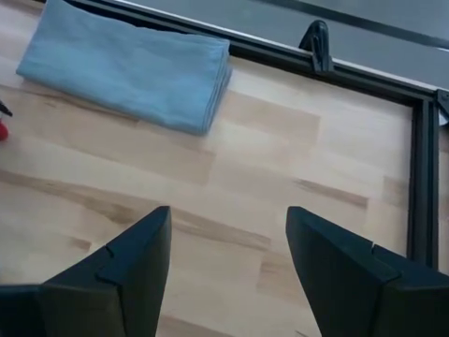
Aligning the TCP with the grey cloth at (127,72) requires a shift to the left.
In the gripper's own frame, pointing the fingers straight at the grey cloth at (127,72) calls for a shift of 0.110 meters left and 0.033 meters up.
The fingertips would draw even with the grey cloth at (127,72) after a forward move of 0.299 meters.
